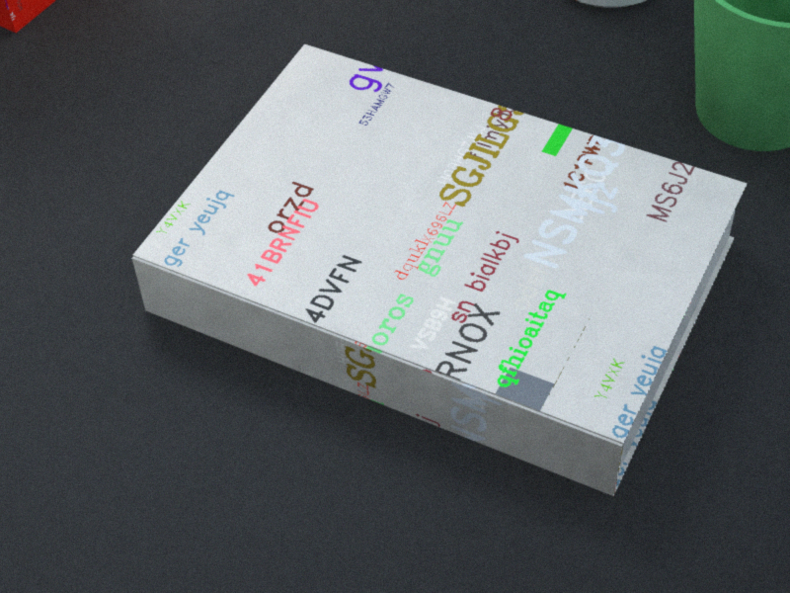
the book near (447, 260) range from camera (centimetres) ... 56.6
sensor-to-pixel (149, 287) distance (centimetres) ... 58.4
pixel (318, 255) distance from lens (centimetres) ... 57.0
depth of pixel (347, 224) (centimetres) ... 58.0
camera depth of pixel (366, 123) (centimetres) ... 61.9
